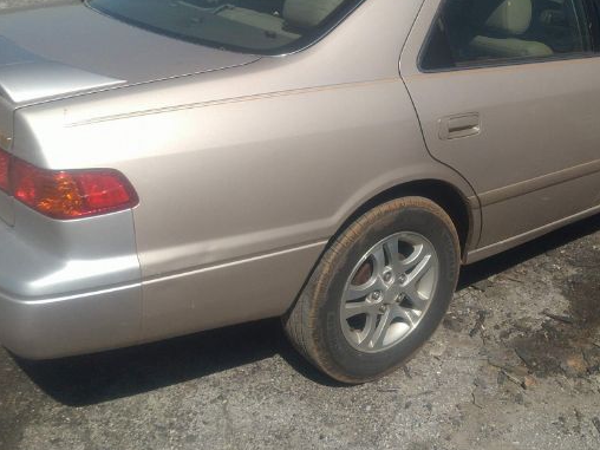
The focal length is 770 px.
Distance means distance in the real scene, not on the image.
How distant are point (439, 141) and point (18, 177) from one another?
1403 millimetres

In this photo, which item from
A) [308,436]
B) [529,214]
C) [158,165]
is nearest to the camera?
[158,165]

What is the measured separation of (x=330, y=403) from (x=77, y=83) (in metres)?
1.43

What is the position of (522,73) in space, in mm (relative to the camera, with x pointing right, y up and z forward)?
(895, 607, 3022)

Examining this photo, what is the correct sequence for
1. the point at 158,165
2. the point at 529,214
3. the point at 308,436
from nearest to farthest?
the point at 158,165, the point at 308,436, the point at 529,214

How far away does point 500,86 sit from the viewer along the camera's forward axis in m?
2.92

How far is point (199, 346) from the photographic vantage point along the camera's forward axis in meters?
3.22

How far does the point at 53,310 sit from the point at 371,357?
119cm

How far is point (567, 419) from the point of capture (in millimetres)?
2783

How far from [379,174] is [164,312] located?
2.74ft

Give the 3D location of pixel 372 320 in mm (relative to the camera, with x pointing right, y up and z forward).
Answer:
(273, -356, 2909)

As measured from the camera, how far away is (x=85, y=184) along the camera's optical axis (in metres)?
2.20

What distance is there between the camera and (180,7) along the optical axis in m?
3.12

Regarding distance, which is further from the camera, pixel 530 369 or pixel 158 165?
pixel 530 369

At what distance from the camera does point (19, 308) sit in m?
2.27

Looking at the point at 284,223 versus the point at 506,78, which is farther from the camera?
the point at 506,78

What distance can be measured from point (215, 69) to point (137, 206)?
20.9 inches

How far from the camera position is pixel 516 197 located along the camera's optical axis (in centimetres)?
315

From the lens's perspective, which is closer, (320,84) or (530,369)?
(320,84)

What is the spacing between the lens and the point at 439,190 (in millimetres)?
2917

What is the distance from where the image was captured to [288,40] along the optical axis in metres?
2.65

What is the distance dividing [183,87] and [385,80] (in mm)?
712

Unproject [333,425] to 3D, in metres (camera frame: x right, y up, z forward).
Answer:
(0.12, -0.70, 2.77)
